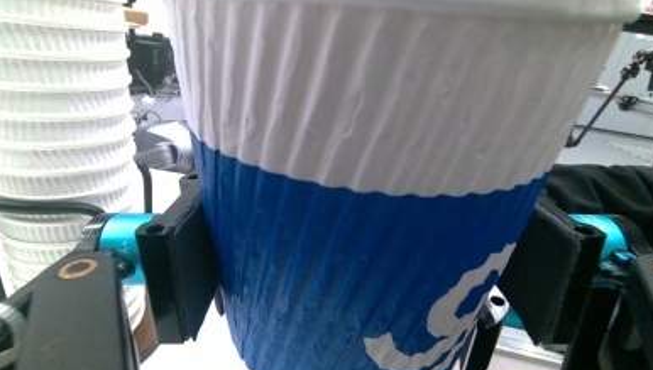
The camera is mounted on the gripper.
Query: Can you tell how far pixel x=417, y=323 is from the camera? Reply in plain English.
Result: The camera is 6.7cm from pixel x=417, y=323.
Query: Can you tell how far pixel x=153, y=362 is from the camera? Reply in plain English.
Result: The camera is 25.6cm from pixel x=153, y=362.
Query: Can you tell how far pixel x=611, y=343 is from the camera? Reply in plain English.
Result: The camera is 7.4cm from pixel x=611, y=343.
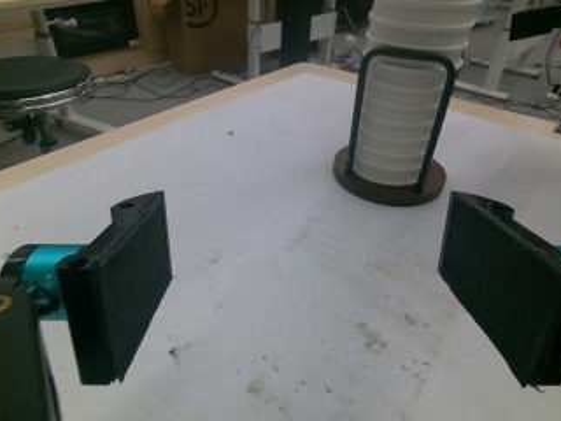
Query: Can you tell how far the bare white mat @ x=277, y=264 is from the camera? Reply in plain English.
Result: The camera is 27.8cm from the bare white mat @ x=277, y=264.
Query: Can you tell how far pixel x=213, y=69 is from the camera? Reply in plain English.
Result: The camera is 263.8cm from pixel x=213, y=69.
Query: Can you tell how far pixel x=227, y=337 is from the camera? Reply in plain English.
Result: The camera is 22.7cm from pixel x=227, y=337.
